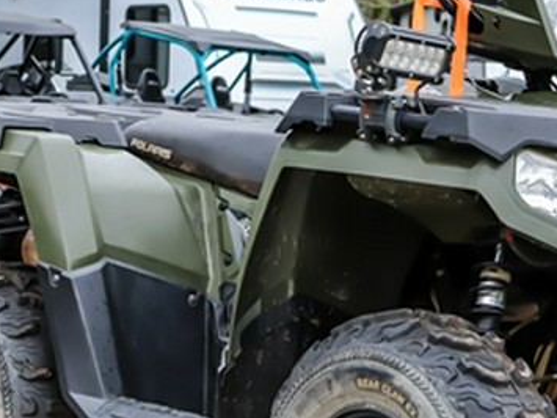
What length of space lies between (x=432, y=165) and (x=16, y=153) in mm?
1626

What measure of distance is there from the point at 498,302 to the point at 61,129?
167cm

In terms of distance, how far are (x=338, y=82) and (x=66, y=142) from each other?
13231 millimetres

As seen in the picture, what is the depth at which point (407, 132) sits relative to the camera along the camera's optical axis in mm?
4423

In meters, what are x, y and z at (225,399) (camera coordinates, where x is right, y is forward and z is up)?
(-0.13, 5.13, -0.47)

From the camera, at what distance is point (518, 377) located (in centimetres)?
428

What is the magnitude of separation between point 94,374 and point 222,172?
62cm

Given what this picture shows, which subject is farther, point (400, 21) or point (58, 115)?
point (400, 21)

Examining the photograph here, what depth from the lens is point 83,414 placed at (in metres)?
5.36

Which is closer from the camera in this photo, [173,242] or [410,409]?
[410,409]

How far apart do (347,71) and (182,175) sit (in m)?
13.2

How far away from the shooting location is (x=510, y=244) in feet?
14.7

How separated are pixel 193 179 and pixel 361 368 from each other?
1.29 meters

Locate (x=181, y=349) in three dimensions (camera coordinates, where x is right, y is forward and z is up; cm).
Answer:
(-26, 547, -37)

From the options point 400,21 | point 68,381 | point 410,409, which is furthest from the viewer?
point 400,21

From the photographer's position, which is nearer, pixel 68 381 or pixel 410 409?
pixel 410 409

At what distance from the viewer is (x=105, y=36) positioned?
65.1 ft

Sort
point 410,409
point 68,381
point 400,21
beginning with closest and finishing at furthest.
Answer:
point 410,409 → point 68,381 → point 400,21

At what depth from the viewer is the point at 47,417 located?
18.0ft

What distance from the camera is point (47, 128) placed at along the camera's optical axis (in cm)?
578

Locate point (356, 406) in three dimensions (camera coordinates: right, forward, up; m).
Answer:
(0.17, 4.44, -0.42)

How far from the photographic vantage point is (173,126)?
5.62 meters

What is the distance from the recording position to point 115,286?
18.1 feet
